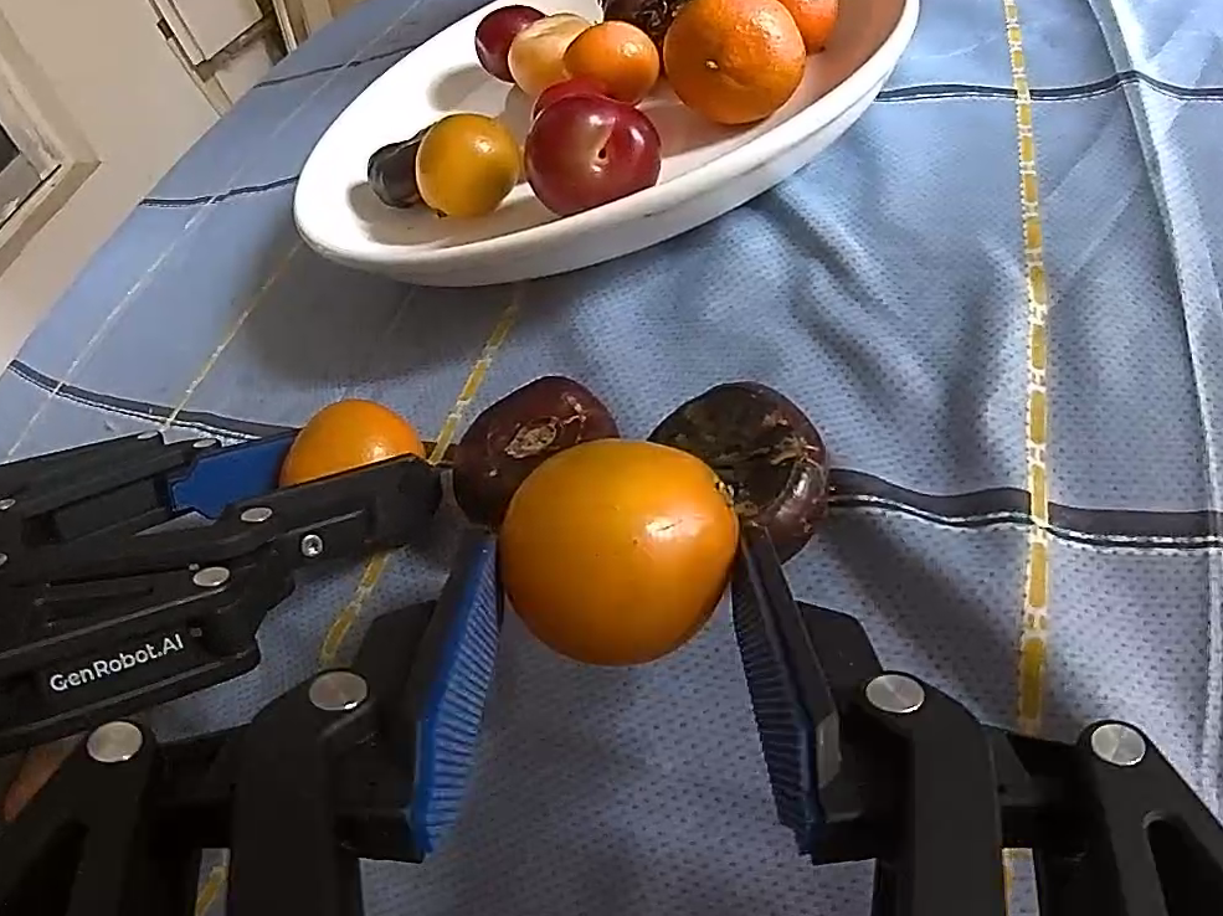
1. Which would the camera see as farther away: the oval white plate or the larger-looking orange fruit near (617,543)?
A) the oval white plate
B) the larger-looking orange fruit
A
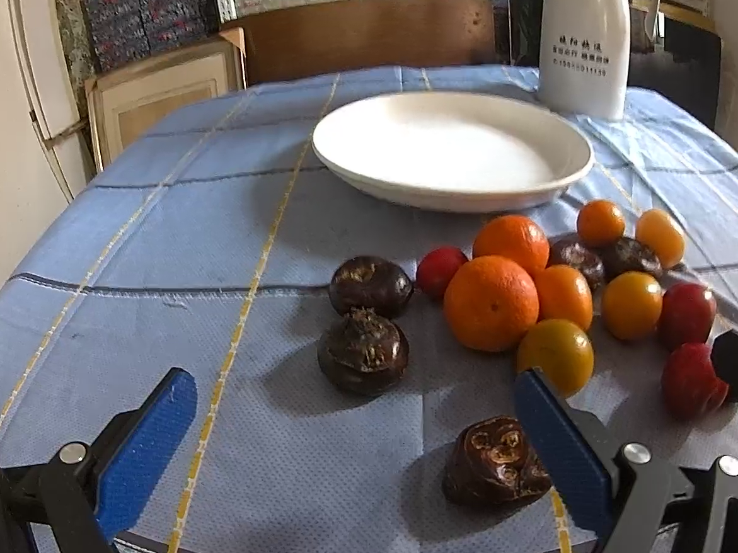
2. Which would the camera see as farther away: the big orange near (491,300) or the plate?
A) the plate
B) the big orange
A
